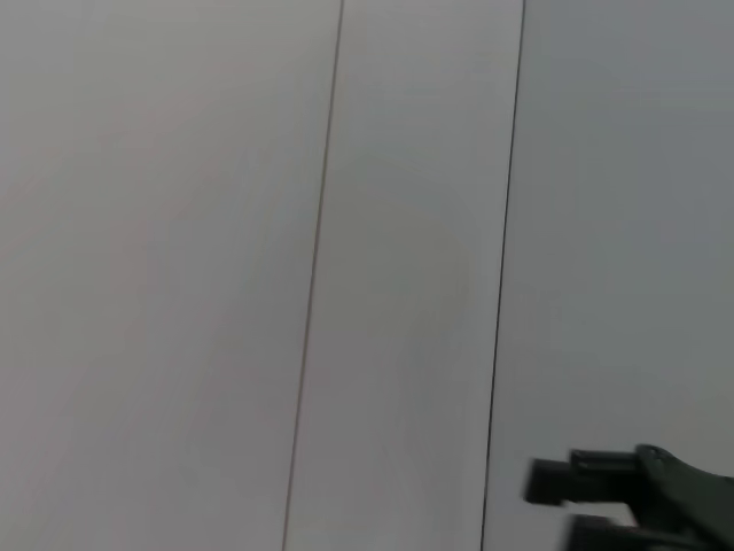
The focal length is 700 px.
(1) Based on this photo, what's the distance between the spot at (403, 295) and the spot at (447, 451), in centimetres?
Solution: 20.4 centimetres.
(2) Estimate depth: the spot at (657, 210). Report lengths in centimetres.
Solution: 79.3 centimetres.
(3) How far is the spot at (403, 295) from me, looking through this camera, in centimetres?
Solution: 65.3 centimetres.
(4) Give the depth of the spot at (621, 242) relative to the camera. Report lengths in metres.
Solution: 0.807 metres.
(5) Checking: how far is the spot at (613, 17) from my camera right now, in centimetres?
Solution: 82.6 centimetres.
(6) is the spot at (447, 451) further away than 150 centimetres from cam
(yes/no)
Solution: No.
